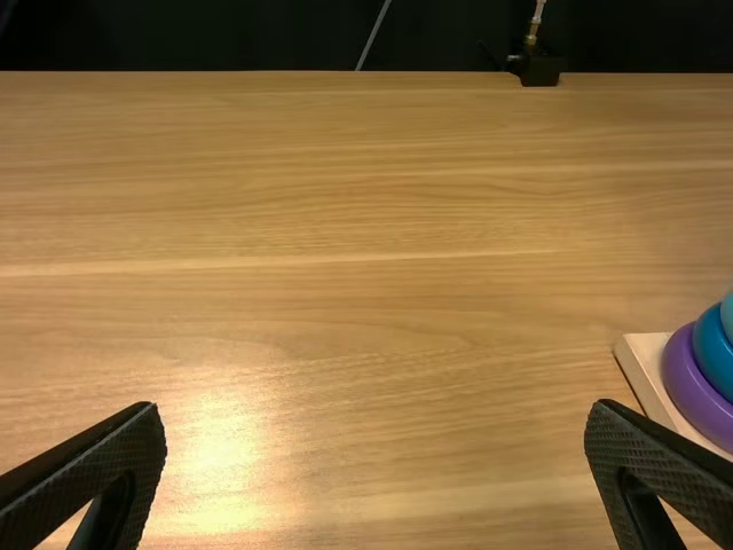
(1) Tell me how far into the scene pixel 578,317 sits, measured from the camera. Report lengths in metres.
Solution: It's 0.280 m away.
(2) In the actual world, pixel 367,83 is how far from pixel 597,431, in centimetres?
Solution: I get 53.2 cm.
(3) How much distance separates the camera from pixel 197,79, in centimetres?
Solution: I'd estimate 53.2 cm.
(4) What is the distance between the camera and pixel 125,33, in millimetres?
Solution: Close to 535 mm.
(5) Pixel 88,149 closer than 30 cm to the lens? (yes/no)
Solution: No
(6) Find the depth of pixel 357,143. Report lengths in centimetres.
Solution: Around 43.1 cm.
